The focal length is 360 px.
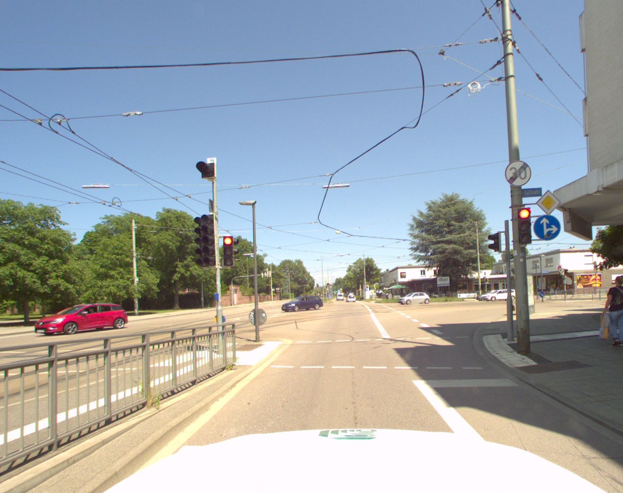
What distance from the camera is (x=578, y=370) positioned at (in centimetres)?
574

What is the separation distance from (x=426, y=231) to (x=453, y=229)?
783 cm

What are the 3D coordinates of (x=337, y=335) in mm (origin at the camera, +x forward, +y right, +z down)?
(12869, 993, 3276)

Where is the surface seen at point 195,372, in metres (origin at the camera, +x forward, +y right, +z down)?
(7.04, -2.27, 2.48)

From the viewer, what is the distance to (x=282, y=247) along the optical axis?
28.6 metres

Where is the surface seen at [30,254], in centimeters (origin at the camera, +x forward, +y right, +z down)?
(2735, -1971, 75)

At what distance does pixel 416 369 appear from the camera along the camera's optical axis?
674cm

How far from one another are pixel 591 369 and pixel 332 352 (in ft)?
18.6

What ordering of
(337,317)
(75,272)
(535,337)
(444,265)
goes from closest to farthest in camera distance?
(535,337) < (337,317) < (75,272) < (444,265)

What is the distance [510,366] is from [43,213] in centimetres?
3417

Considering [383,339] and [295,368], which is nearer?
[295,368]

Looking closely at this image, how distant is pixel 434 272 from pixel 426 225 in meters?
15.0

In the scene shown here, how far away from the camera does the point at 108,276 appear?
41.4 metres

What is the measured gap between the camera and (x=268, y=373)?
6.85 metres

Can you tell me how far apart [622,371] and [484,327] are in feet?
27.5

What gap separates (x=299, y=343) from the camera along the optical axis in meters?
11.1

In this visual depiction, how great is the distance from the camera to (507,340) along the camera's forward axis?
377 inches

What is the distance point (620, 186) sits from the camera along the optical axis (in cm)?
688

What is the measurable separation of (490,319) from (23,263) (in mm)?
32446

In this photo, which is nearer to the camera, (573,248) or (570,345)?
(570,345)

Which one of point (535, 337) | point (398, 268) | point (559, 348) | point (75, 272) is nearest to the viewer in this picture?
point (559, 348)

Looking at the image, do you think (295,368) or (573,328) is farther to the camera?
(573,328)

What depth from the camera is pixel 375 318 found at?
21.2 metres
